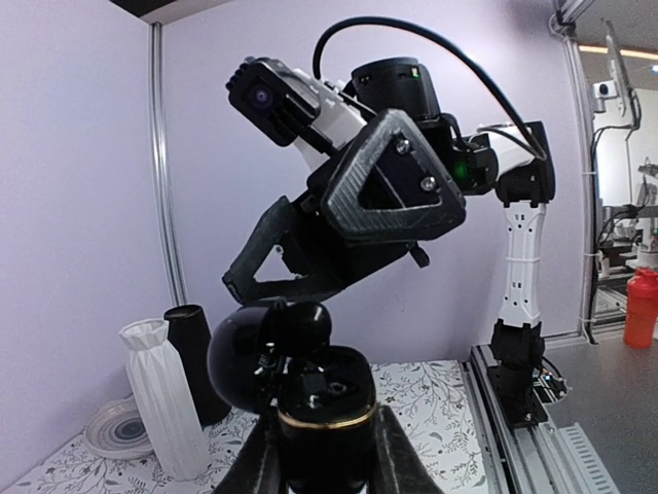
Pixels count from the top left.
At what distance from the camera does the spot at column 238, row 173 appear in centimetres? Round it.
80

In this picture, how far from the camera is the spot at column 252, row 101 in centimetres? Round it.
19

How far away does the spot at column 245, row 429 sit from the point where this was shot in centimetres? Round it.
54

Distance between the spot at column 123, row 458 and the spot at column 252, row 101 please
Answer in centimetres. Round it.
57

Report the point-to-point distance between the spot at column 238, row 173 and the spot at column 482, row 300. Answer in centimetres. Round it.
63

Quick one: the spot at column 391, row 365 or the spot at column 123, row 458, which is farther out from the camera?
spot at column 391, row 365

